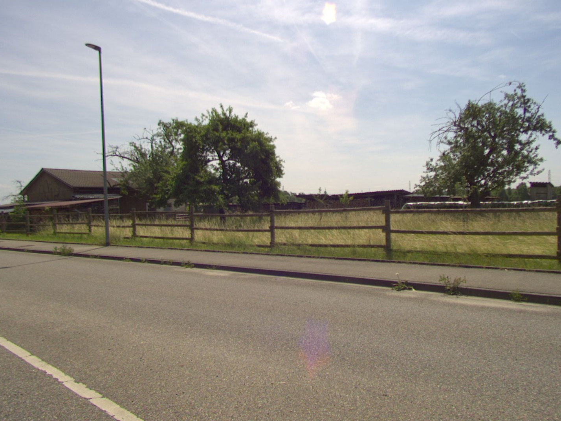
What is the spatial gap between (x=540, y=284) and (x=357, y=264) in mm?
3811

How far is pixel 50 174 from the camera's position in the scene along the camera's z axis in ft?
143

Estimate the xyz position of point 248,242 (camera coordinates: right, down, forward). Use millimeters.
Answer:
(-1080, 1072, 13410)

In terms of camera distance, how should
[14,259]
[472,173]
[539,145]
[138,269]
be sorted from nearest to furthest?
[138,269]
[14,259]
[472,173]
[539,145]

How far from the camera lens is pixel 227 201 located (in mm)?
23765

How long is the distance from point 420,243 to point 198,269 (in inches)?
238

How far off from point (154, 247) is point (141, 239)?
6.74 feet

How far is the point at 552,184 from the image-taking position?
1069 inches

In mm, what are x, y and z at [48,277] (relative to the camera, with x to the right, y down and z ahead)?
(-5661, 1600, 9583)

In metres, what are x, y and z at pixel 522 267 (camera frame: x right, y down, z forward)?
(4.94, 1.13, 8.01)

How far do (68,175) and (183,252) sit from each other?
38447mm

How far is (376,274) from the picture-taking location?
27.4 ft

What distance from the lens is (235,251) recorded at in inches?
493

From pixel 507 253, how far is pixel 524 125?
58.8 feet

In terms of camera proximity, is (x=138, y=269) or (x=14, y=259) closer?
(x=138, y=269)

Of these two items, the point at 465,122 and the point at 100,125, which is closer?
the point at 100,125

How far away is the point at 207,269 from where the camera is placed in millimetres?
10558

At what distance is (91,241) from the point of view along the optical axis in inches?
689

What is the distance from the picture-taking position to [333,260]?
33.5 feet

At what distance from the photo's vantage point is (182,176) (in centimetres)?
2620

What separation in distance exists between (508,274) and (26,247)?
19.2 meters

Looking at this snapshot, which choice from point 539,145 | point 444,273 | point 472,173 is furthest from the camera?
point 539,145
